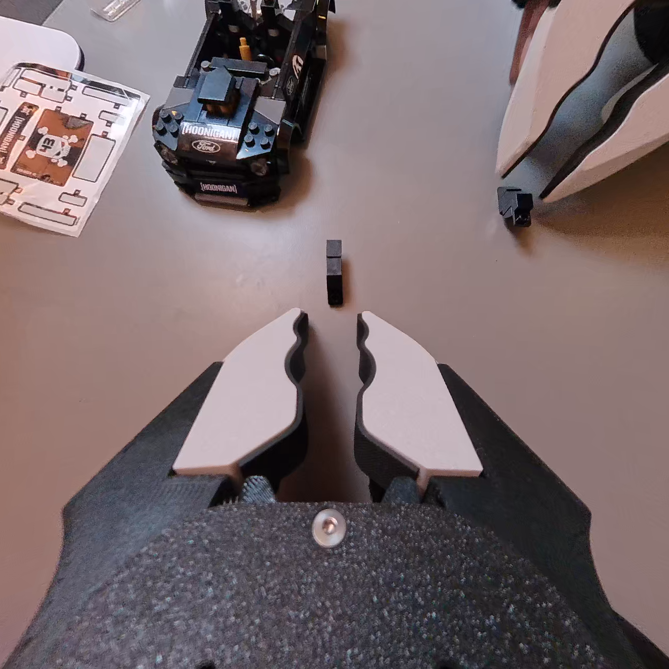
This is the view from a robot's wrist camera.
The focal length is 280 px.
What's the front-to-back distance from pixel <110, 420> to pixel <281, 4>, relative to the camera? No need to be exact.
0.02 m, approximately.
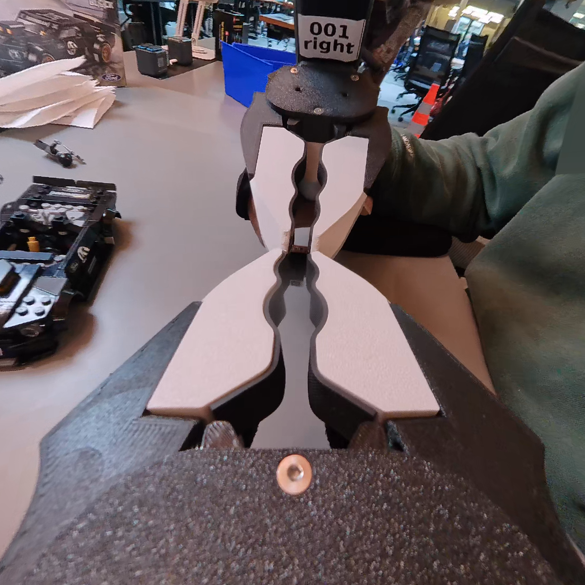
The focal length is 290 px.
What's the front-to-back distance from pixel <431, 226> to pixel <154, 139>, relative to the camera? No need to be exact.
0.07 m, approximately.
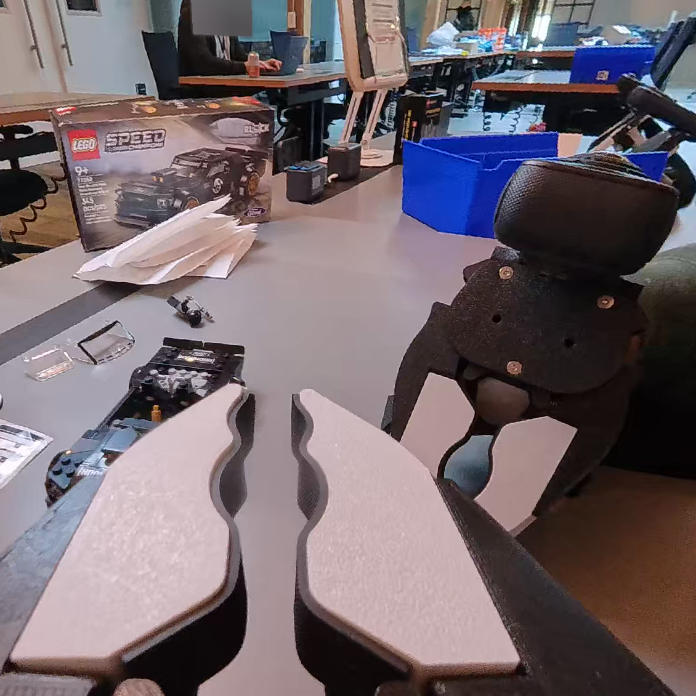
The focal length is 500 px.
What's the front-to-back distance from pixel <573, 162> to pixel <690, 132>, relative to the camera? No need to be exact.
0.73 m, approximately.
